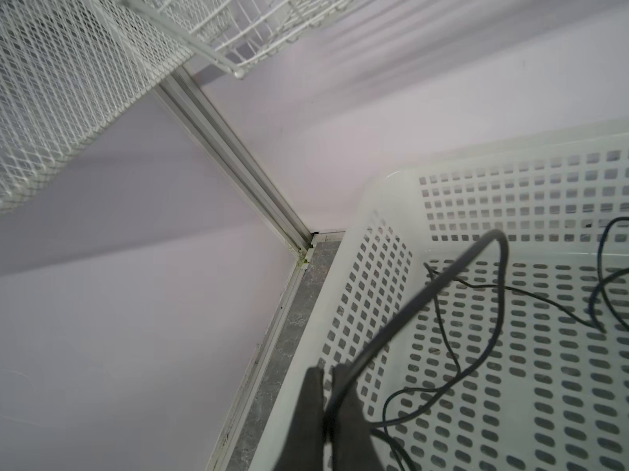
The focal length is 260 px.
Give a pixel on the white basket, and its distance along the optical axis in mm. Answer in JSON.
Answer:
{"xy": [532, 146], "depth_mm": 205}

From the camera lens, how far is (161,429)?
1.011ft

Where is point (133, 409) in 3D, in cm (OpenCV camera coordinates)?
(-19.0, 17.1, 28.8)

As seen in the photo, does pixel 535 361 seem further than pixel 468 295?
No

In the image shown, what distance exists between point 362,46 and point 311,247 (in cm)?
31.5

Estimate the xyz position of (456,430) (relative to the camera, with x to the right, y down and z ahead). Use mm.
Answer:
(110, 142, 204)

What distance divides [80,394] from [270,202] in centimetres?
29.6

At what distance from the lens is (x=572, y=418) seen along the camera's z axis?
17.6cm

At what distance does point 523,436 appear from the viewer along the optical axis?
0.601 ft

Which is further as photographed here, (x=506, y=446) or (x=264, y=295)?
(x=264, y=295)

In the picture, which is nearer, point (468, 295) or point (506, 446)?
point (506, 446)

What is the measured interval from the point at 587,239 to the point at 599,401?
0.119m

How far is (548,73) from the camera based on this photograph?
201mm

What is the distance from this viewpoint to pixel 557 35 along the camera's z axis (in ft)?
0.605

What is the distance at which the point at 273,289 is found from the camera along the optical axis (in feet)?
1.481

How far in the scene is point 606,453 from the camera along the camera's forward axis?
16.0 centimetres

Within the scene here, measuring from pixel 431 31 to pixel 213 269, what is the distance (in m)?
0.345

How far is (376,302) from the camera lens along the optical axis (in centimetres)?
26.1

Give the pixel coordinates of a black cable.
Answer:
(397,322)
